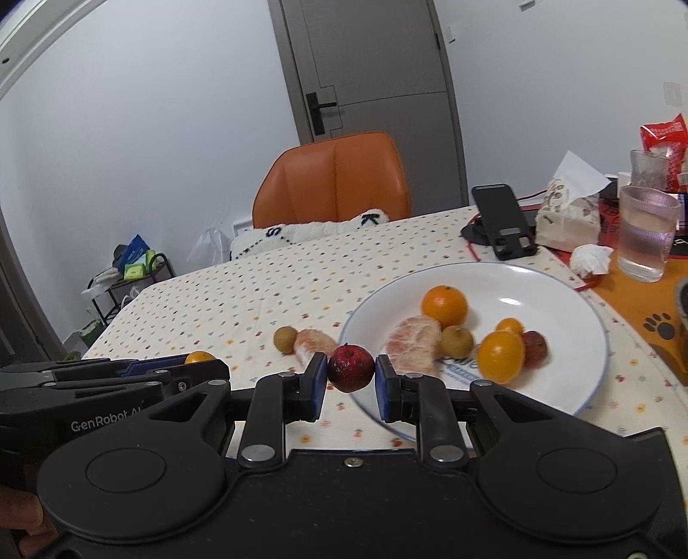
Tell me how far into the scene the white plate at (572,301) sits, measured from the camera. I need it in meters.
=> roughly 0.223 m
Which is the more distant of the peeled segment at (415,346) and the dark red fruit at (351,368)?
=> the peeled segment
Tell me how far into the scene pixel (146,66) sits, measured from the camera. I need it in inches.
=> roughly 48.9 in
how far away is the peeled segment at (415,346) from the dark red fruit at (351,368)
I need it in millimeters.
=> roughly 123 mm
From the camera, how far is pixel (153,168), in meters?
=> roughly 1.535 m
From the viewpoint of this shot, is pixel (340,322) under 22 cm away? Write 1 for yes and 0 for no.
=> 0
